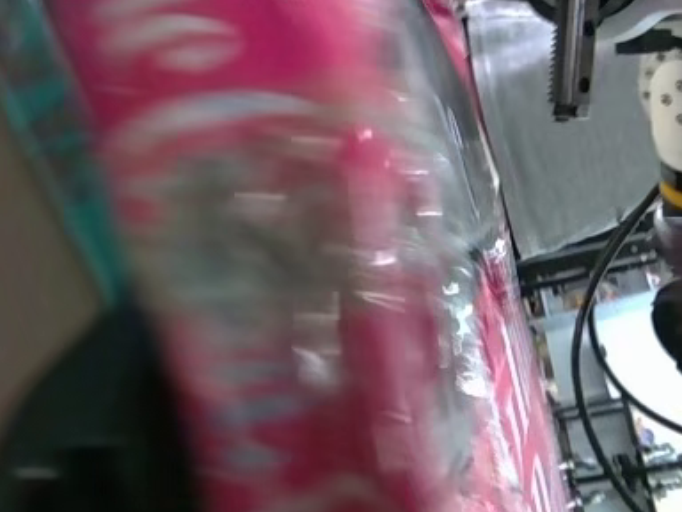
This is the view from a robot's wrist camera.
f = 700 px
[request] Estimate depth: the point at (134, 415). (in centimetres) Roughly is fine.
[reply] Roughly 7 cm from the viewpoint.
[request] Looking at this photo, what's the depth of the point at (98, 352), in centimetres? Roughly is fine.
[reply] Around 8 cm.
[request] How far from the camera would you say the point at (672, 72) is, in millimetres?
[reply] It's roughly 341 mm from the lens.
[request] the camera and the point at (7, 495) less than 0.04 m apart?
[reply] No.
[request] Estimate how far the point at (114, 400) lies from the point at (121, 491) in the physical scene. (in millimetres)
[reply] Best guess: 10 mm.
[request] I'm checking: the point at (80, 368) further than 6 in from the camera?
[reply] No.
